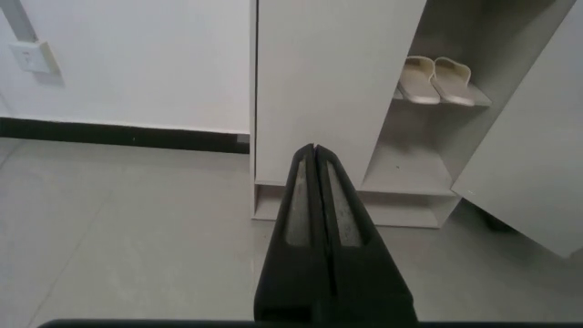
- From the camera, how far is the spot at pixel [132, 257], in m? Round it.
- 0.68m
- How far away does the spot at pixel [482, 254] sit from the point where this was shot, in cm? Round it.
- 78cm
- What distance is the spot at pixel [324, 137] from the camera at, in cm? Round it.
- 59cm
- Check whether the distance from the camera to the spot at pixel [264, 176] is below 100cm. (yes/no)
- yes
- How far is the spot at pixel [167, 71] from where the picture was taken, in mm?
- 782mm
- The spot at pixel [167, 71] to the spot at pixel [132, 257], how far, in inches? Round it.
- 18in
